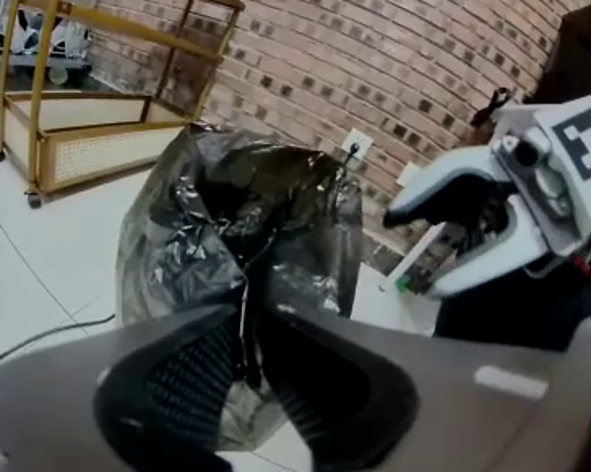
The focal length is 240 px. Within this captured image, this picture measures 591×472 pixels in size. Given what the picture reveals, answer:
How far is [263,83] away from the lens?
2.666 ft

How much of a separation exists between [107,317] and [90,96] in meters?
0.751

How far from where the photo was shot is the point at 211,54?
0.673 meters

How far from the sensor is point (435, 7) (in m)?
0.595

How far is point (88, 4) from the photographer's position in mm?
603

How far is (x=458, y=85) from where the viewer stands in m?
0.715

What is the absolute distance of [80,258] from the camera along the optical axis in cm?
39.1

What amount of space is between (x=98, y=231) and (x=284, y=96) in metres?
0.771

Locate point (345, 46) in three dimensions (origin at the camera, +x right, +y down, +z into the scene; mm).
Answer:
(205, -652, 713)

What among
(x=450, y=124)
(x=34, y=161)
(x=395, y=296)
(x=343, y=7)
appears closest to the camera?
(x=34, y=161)

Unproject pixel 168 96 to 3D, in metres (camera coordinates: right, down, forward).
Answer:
(-0.564, -0.624, 0.886)

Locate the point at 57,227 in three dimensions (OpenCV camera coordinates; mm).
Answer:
(-521, 7, 394)

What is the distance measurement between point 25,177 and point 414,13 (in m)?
1.327

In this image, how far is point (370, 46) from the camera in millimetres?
702

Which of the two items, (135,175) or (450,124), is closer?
(135,175)

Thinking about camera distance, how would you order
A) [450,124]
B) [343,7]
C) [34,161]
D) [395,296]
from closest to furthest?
[34,161], [343,7], [450,124], [395,296]

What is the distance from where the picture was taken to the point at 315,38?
71.2 cm

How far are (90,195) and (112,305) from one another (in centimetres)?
35.1

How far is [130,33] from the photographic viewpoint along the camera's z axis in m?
0.369

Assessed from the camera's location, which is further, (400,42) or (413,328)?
(413,328)

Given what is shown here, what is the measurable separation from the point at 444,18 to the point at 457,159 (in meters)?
0.881

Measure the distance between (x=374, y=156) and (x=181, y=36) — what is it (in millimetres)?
932
